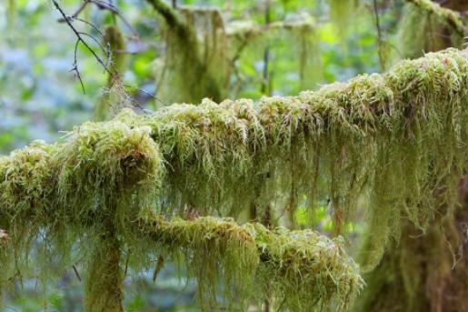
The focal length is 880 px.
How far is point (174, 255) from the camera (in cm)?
147.4
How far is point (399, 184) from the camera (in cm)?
154.6
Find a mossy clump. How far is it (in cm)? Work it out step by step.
Location: (263, 271)
Edge pixels: (139, 231), (352, 300)
Span in the image = √((352 − 139)² + (300 − 231)²) = 224 px
Real span ≈ 36.8 cm
Depth = focal length × real span ÷ span in the image = 880 × 36.8 ÷ 224 = 144.6 cm
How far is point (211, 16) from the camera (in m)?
2.362
